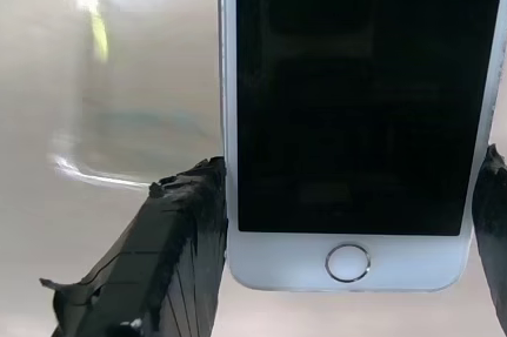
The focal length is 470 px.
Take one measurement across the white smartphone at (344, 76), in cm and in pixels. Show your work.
True span ≈ 5.0 cm
Opposite edges: (222, 76), (499, 76)
Span in the image = 499 - 222 = 277 px
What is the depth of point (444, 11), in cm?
7.9
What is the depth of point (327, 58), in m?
0.08
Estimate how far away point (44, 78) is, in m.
0.14
